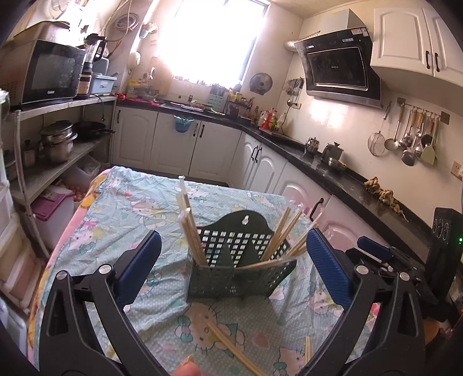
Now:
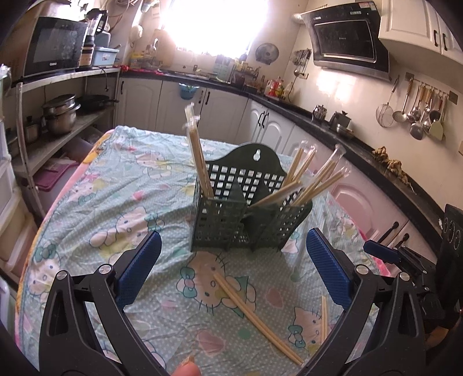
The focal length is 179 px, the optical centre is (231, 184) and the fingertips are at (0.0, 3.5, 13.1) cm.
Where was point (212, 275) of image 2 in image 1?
[205, 322]
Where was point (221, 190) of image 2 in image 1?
[212, 249]
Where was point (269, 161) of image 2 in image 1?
[256, 223]
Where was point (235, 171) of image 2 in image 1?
[225, 234]
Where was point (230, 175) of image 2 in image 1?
[221, 237]
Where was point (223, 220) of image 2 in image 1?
[216, 275]
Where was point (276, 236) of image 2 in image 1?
[264, 287]
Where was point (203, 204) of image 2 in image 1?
[196, 270]
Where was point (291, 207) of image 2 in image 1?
[276, 266]
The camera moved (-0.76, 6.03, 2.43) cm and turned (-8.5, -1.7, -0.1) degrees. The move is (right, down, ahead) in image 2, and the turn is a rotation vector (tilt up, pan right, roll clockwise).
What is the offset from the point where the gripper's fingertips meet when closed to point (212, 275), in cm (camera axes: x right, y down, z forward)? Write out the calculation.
Match in image 1: (205, 322)
Lens distortion: too large to triangulate
Depth by eye ≈ 23.4 cm
Right of the camera ≈ -2.8 cm
Down from the camera ≈ 13.2 cm
Offset = (right, down, depth) - fingertips = (-2.8, 13.2, 23.4) - (0.0, 3.5, 13.1) = (-2.8, 9.7, 10.3) cm
Would closing now pinch that exact spot? no
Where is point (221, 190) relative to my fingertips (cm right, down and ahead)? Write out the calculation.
Match in image 1: (212, 249)
Lens distortion: too large to triangulate
Depth by eye ≈ 29.6 cm
Right of the camera = (x - centre x) * depth / focal length = (221 - 231) * 29.6 / 179 = -1.7 cm
Down from the camera = (y - centre y) * depth / focal length = (190 - 184) * 29.6 / 179 = 1.0 cm
Offset = (right, down, depth) - fingertips = (-1.7, 1.0, 29.6) - (0.0, 3.5, 13.1) = (-1.7, -2.5, 16.5) cm
Would closing now pinch that exact spot? no
